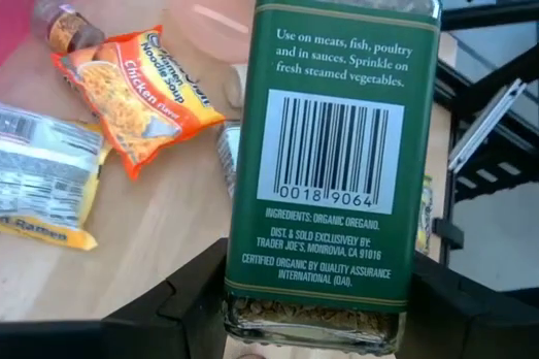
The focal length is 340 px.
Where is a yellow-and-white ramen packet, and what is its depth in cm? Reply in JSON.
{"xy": [7, 166], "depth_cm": 24.3}
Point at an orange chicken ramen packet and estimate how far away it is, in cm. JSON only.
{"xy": [136, 87], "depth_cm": 31.5}
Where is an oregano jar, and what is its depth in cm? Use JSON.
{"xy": [332, 155], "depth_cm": 7.2}
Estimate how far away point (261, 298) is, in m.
0.073
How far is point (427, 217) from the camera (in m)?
0.413
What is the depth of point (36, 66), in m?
0.318
